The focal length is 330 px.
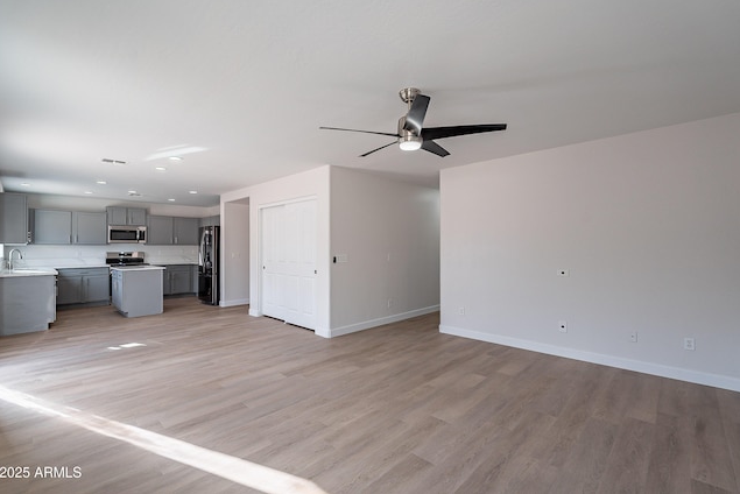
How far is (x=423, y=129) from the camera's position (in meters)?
2.56

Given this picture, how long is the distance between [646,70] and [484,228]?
2.64 m

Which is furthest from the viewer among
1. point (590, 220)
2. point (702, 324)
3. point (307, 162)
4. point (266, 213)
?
point (266, 213)

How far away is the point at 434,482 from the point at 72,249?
368 inches

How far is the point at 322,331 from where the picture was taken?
194 inches

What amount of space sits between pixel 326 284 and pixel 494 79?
3.41 meters

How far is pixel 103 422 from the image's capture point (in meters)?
2.53

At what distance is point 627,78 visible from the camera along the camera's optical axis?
7.78ft

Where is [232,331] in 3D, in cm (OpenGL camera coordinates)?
(-216, -133, -524)

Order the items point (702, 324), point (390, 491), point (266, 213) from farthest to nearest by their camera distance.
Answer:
point (266, 213) → point (702, 324) → point (390, 491)

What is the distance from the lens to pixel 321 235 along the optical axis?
4989 mm

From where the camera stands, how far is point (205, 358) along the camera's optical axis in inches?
157

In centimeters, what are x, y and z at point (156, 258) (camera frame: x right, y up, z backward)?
(-563, -29, -881)

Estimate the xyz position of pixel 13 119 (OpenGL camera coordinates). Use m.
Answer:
(-3.28, 1.17, -3.06)

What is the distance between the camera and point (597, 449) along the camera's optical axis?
2.20 m

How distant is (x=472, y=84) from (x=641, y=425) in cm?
282

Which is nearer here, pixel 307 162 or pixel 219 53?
pixel 219 53

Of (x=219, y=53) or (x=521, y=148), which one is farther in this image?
(x=521, y=148)

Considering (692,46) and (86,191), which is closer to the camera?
(692,46)

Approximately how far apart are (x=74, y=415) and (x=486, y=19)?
397 cm

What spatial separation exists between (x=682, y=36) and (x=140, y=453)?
413 cm

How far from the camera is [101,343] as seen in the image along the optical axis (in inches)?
181

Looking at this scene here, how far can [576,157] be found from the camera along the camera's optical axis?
12.8ft
